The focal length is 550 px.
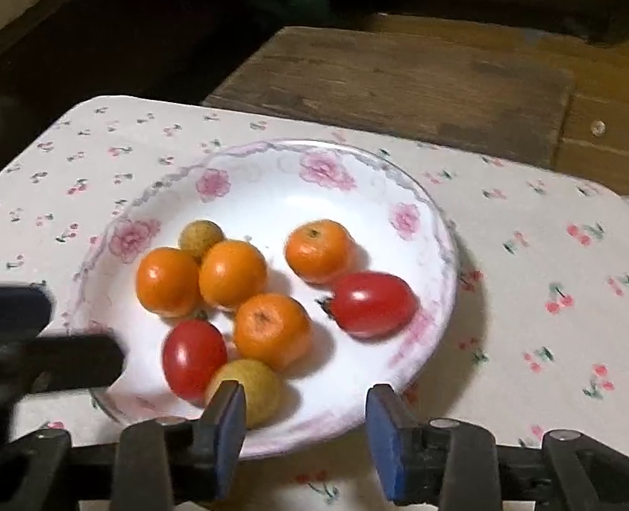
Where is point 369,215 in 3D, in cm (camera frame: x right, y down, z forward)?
(2.9, -2.1, 29.6)

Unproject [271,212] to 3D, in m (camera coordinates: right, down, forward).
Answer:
(-0.024, -0.025, 0.317)

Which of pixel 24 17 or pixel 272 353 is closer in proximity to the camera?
pixel 272 353

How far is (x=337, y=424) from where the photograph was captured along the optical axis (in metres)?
0.201

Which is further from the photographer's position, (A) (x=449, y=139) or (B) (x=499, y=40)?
(B) (x=499, y=40)

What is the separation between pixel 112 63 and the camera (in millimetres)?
583

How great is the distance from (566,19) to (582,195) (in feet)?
2.573

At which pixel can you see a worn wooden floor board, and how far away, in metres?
(396, 85), 0.424 metres

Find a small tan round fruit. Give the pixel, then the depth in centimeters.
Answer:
[200,238], 28.5 centimeters

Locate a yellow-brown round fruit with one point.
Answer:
(251, 389)

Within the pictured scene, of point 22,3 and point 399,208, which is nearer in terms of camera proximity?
point 399,208

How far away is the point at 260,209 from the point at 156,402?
12.9cm

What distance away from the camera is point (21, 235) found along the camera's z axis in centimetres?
35.4

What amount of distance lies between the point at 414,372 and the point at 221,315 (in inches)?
4.36

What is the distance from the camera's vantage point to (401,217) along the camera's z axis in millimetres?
281

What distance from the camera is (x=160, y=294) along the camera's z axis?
26.4cm

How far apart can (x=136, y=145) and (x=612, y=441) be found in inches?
14.50

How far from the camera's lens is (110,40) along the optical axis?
0.571m

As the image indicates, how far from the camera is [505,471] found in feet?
0.290

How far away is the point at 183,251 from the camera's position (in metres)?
0.285
